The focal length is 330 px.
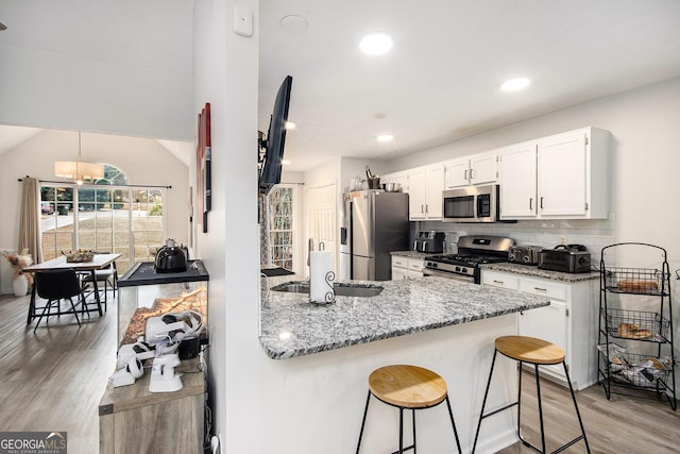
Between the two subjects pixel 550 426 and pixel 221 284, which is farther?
pixel 550 426

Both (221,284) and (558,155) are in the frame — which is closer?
(221,284)

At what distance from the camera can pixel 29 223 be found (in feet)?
19.1

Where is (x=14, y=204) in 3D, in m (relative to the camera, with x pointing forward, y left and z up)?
(5.84, 5.77, 0.40)

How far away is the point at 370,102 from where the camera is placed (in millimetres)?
2943

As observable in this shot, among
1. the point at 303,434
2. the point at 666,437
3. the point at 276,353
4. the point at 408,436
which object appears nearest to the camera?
the point at 276,353

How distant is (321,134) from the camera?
3.99 metres

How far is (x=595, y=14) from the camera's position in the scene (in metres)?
1.71

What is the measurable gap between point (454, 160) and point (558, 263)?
1.61 m

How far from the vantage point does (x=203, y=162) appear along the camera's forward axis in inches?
65.6

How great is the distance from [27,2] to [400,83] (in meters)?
2.54

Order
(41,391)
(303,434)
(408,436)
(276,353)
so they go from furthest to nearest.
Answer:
(41,391), (408,436), (303,434), (276,353)

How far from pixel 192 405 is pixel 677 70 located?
364cm

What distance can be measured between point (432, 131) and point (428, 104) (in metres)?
0.89

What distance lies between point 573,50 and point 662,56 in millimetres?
651

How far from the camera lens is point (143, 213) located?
677 cm

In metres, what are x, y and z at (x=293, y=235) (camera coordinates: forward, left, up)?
(6.87, 0.96, -0.18)

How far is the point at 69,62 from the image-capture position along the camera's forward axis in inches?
106

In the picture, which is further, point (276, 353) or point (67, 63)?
point (67, 63)

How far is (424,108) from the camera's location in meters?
3.10

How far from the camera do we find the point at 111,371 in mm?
2936

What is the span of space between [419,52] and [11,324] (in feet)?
18.5

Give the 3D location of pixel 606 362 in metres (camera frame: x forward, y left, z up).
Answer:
(2.58, -2.08, -1.06)
